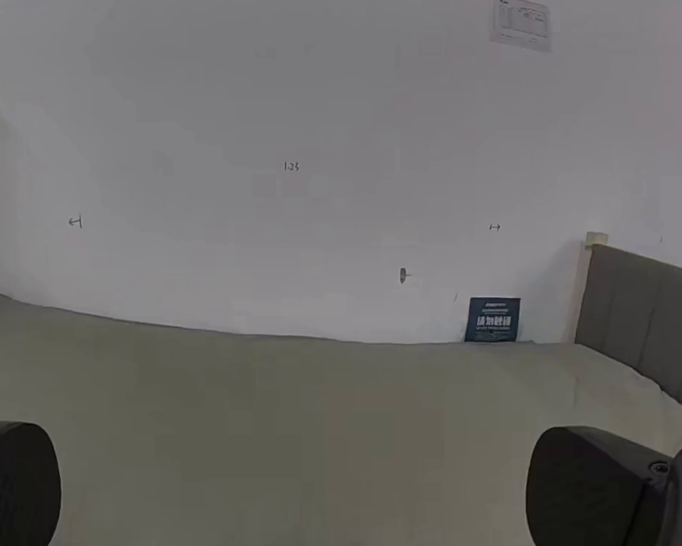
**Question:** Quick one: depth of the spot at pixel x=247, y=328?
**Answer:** About 1206 mm.

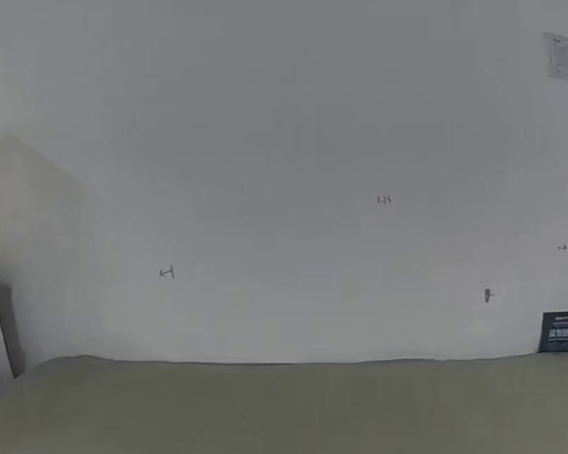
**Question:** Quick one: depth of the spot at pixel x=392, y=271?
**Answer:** About 1138 mm.

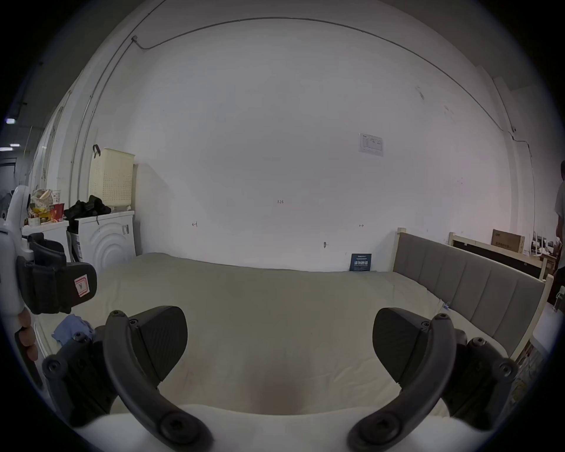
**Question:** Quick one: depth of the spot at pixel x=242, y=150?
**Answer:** About 1103 mm.

